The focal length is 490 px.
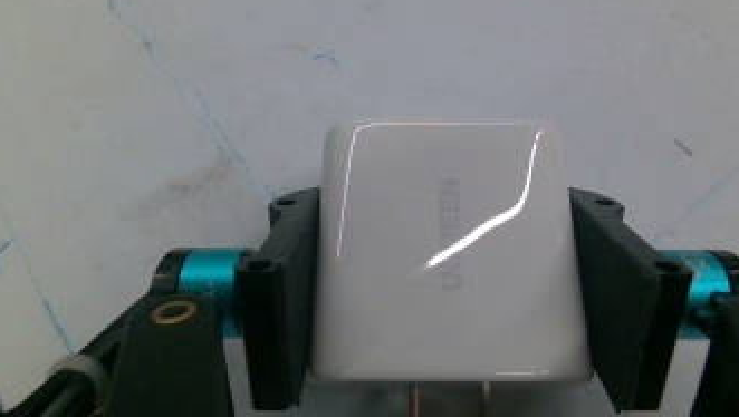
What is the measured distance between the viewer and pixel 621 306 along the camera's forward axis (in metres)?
0.072

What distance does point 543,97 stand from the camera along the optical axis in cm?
12.6

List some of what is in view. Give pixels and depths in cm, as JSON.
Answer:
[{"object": "charger", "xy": [449, 255], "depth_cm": 8.5}, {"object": "mat", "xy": [150, 88], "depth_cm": 13.8}]

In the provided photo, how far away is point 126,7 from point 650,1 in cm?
15.5

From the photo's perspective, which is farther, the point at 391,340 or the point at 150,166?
the point at 150,166

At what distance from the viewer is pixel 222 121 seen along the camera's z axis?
13.1 centimetres

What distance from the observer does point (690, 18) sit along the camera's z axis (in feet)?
0.433

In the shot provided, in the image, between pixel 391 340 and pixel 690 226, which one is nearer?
pixel 391 340

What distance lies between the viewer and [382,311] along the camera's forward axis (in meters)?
0.082

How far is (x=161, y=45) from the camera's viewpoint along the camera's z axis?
0.144 m

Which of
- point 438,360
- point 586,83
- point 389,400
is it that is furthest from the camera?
point 586,83

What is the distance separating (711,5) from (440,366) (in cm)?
13.2

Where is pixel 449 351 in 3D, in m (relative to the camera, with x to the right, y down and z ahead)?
(0.013, 0.024, 0.079)

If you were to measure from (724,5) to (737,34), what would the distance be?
0.035 ft

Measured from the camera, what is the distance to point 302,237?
0.266ft

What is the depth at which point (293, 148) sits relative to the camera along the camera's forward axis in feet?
0.414

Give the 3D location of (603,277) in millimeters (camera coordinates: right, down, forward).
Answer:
(39, 11, 77)

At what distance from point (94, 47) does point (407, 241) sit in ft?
0.384
